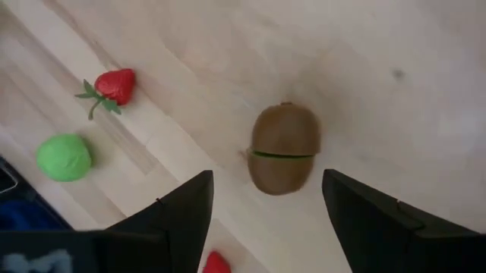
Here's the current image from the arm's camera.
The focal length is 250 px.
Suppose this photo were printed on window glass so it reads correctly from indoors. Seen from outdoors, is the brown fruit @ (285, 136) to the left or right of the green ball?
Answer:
left
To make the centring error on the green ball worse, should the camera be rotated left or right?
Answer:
right
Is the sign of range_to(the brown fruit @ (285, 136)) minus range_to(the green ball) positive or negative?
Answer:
negative
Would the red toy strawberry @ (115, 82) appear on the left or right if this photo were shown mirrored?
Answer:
right
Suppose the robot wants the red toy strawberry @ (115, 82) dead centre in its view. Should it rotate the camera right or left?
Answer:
left
